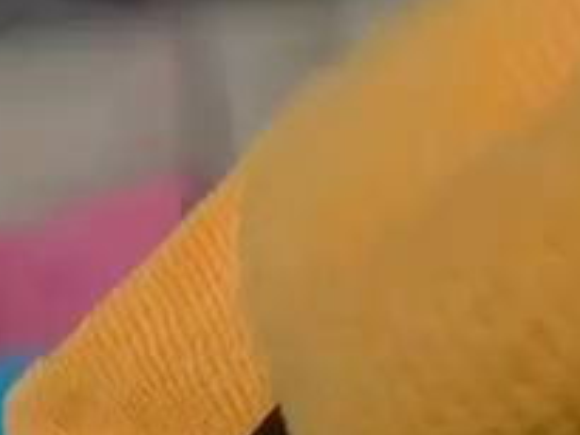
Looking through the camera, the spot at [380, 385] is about 3 in away.
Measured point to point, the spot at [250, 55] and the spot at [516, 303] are 13 in apart.
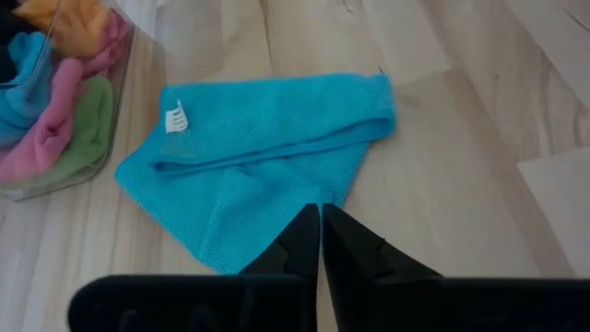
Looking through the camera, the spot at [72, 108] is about 11 in away.
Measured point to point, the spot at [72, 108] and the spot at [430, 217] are 12 in apart.
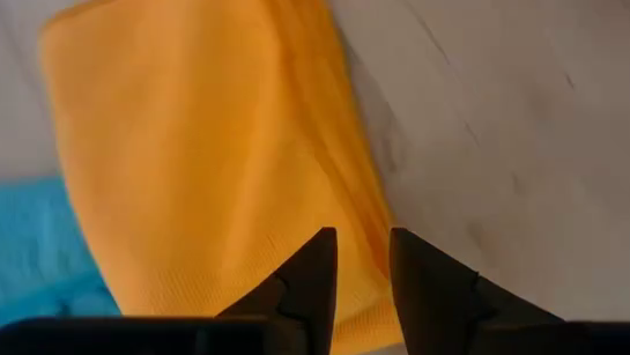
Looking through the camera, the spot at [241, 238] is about 7 in away.
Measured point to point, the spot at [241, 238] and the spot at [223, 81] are 3 in apart.
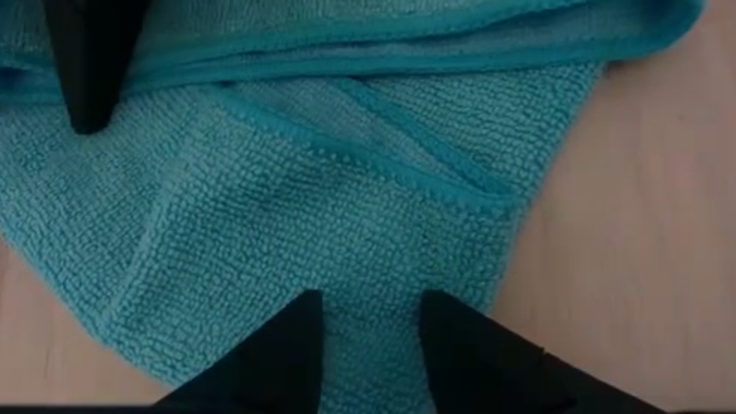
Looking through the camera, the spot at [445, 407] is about 4 in away.
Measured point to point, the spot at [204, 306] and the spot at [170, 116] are 2 in apart.
